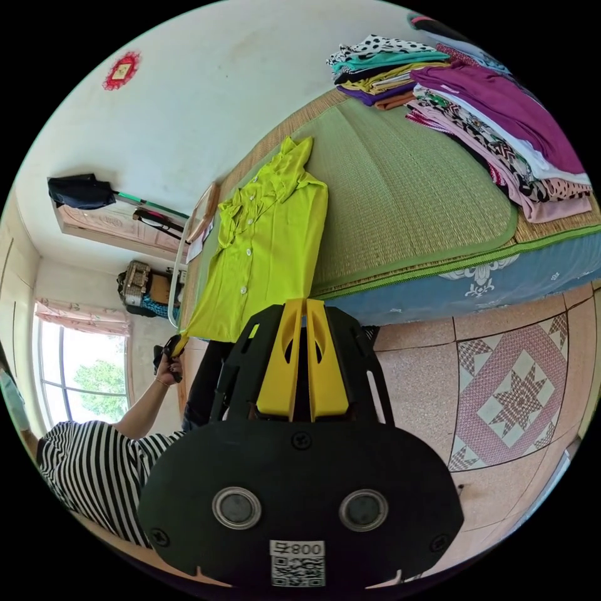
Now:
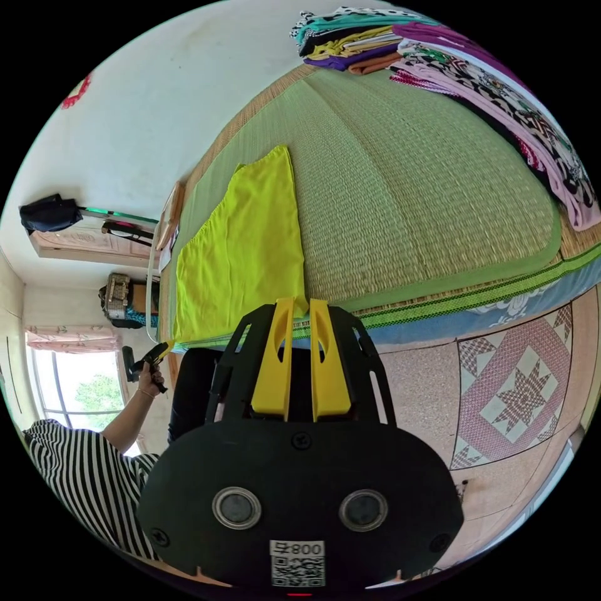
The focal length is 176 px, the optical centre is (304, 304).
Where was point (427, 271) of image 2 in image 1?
[415, 251]
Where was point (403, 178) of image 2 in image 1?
[405, 197]
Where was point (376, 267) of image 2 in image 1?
[385, 250]
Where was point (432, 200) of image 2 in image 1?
[421, 211]
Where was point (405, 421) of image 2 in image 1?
[406, 417]
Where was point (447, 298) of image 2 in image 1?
[428, 267]
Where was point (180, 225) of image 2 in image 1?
[214, 221]
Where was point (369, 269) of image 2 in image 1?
[381, 251]
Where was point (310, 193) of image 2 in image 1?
[343, 203]
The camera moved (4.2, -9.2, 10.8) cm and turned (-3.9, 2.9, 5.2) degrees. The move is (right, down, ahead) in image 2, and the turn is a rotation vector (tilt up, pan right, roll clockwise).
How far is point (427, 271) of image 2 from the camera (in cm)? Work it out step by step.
Same point in image 1: (415, 251)
Lens distortion: too large to triangulate
Depth by eye ≈ 15.6 cm
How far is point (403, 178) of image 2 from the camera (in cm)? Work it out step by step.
Same point in image 1: (405, 197)
Lens distortion: too large to triangulate
Depth by eye ≈ 17.1 cm
